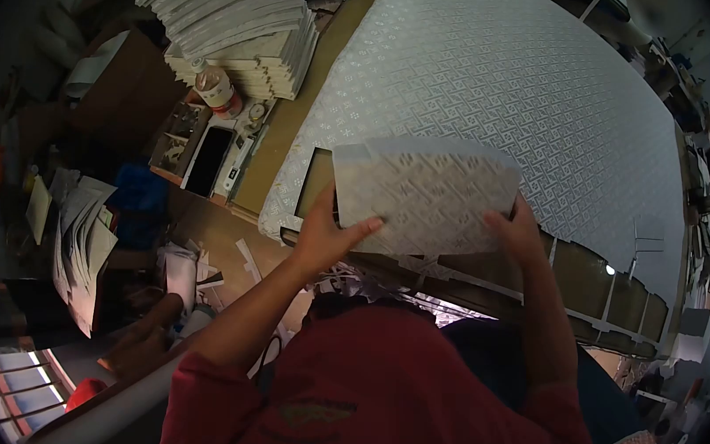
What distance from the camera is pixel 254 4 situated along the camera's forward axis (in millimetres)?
343

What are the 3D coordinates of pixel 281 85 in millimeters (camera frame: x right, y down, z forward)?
(-151, -279, 490)

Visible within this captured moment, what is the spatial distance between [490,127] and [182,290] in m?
1.612

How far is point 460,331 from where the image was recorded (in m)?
0.723

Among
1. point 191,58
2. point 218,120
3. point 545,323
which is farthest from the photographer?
point 218,120

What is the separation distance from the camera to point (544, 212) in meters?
0.487

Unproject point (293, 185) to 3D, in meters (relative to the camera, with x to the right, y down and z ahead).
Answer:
(-0.117, -0.070, 0.502)

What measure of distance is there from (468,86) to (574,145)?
331 millimetres

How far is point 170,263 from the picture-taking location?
128.4cm

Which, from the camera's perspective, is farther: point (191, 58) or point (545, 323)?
point (191, 58)

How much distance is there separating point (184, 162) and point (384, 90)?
0.480 meters

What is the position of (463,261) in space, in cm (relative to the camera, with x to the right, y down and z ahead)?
(21.6, 8.0, 50.5)

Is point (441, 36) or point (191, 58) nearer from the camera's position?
point (191, 58)

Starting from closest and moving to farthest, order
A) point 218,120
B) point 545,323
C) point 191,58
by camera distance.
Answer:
point 545,323 → point 191,58 → point 218,120

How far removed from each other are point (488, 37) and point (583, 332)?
2.689ft

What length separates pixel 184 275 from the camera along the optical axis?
1290 mm

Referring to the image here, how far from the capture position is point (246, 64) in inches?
16.77

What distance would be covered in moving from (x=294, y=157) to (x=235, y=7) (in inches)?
12.87

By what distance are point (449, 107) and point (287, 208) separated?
397mm

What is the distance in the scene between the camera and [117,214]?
675 millimetres

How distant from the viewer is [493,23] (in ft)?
1.836

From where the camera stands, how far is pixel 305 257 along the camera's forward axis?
362 mm
